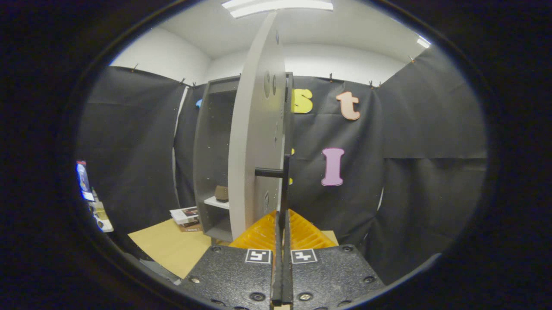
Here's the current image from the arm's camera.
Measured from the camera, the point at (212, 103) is 22.8 inches away.
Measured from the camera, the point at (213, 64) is 54.6 inches away.
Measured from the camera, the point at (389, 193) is 27.8 inches away.
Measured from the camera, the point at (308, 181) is 36.3 inches away.
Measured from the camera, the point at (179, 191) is 41.0 inches away.
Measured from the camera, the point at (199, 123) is 20.6 inches away.
